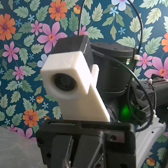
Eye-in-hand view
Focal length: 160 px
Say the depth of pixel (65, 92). approx. 13.7 cm
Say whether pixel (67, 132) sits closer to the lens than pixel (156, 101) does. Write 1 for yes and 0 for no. 1
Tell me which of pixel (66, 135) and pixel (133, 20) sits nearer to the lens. pixel (66, 135)
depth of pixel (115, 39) approx. 71.0 cm
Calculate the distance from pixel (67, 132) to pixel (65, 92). approx. 4.8 cm
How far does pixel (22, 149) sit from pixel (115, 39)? approx. 58.1 cm
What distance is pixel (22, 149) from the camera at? approx. 65.6 cm
